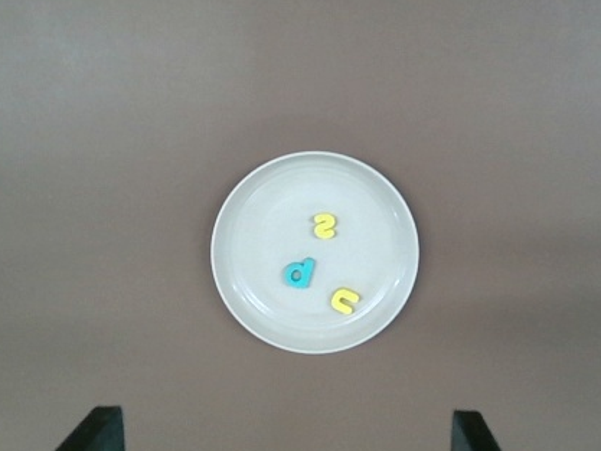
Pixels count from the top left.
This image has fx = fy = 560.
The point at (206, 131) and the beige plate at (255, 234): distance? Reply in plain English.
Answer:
Somewhere around 4.3 in.
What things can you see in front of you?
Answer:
A plate and three small character-shaped pieces
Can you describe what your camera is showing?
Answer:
A pale plate sits on a plain brownish surface with two yellow character-shaped pieces and one blue one on it, and the dark tips of a gripper show at the bottom edge.
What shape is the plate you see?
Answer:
Round
